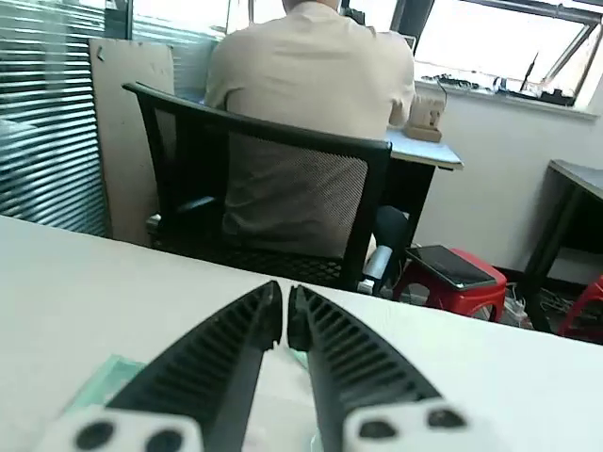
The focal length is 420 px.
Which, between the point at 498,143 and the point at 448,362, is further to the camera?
the point at 498,143

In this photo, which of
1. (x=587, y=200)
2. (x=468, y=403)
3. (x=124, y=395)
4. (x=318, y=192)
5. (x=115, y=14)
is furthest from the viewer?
(x=587, y=200)

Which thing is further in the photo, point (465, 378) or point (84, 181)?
point (84, 181)

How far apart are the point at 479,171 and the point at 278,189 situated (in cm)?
174.1

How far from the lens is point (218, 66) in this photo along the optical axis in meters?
0.86

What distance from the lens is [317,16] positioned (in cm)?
82.8

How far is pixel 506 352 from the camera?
559 mm

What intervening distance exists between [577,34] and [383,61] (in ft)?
5.58

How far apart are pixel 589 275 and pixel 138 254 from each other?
2.39 metres

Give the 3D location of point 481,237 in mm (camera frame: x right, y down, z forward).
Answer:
(957, 64, 2384)

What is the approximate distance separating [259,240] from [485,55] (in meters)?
1.79

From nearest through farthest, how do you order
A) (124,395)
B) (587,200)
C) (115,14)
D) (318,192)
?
(124,395) → (318,192) → (115,14) → (587,200)

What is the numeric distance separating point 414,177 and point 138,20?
1242 mm

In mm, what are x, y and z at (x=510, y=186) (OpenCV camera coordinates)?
(1058, -209, 2266)

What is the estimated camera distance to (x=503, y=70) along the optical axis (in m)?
2.14

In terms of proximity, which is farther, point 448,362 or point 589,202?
point 589,202

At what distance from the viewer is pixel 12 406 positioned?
0.35 meters

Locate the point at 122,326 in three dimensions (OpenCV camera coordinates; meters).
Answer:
(-0.205, 0.109, 0.465)

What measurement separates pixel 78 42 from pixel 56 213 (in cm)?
43.7

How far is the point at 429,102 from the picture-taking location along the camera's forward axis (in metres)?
2.03

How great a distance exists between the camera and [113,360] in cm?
41.5

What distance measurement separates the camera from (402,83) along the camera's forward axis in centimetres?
90.5

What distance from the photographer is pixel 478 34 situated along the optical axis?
6.835ft
